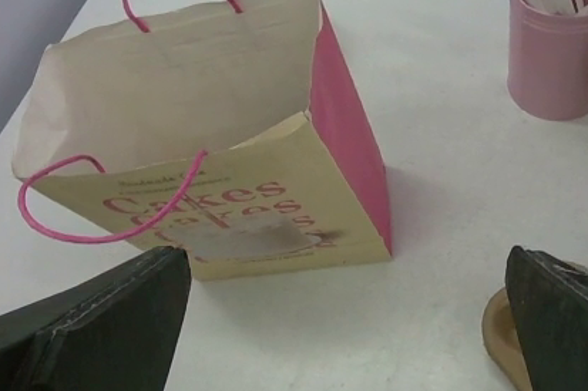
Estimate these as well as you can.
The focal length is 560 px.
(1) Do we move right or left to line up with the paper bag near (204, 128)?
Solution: left
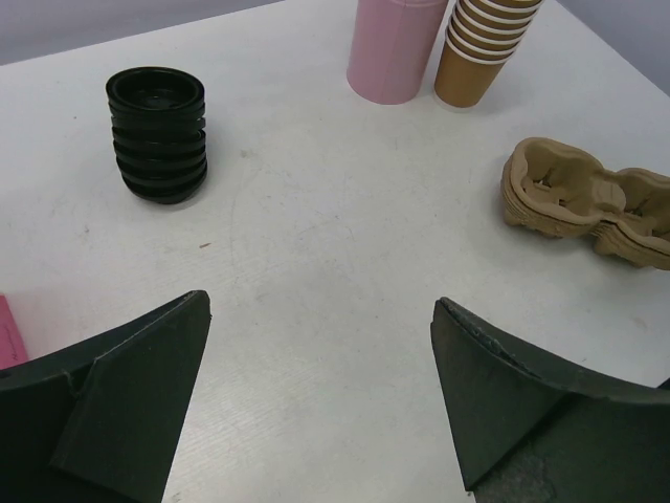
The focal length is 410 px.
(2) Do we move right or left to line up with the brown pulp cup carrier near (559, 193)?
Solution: right
